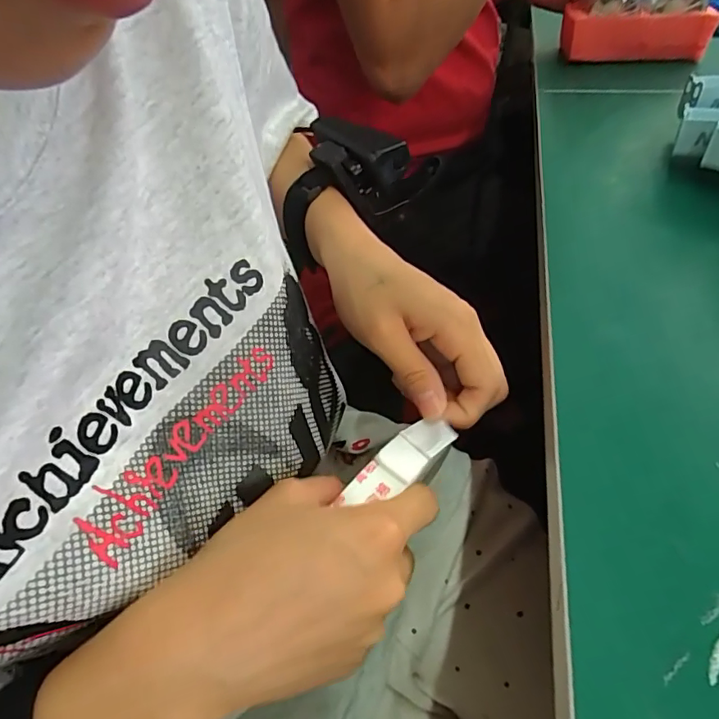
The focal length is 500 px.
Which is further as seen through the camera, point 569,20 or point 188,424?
point 569,20

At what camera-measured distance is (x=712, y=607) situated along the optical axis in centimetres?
16.5

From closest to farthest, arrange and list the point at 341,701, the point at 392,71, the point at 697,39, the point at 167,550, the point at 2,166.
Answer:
the point at 2,166 → the point at 167,550 → the point at 341,701 → the point at 392,71 → the point at 697,39

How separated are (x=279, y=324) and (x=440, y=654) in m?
0.24

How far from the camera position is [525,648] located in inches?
12.17

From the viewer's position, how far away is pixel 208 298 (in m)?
0.20

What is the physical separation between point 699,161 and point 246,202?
1.067ft

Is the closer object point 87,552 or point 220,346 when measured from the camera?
point 87,552

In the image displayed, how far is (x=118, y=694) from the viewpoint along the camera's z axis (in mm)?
156

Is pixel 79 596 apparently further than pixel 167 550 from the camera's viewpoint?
No

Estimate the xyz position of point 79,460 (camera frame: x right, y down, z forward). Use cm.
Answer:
(-9.3, 3.4, 17.0)

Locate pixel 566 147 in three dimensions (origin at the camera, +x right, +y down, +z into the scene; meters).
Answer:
(0.231, -0.236, 0.552)

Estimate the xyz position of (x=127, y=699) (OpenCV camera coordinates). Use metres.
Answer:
(-0.071, 0.104, 0.156)

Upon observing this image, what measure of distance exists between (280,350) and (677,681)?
0.18 m

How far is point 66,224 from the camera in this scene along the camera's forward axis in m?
0.17

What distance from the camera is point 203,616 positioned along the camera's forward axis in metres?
0.17

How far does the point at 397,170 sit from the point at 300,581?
0.795ft

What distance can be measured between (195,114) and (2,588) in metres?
0.17

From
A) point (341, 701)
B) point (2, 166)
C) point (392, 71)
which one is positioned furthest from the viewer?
point (392, 71)

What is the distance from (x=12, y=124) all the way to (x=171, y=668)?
0.17 meters

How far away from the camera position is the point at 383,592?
0.18m

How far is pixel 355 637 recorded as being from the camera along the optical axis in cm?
18.5

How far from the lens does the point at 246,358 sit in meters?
0.21
